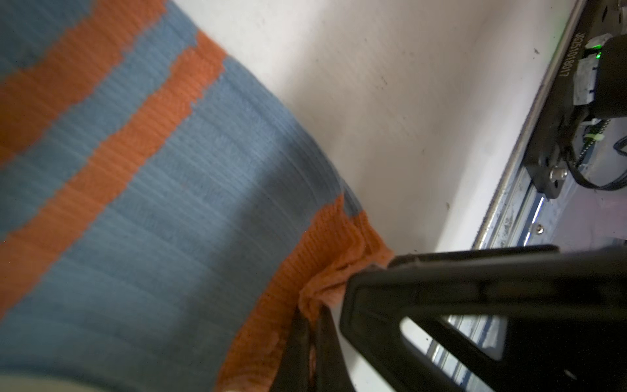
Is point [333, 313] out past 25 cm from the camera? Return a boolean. false
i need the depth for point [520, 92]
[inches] 6.6
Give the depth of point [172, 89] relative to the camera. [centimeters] 6.2
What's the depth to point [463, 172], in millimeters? 147
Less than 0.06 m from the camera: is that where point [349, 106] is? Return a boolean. false
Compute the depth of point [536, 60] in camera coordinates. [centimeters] 17.3
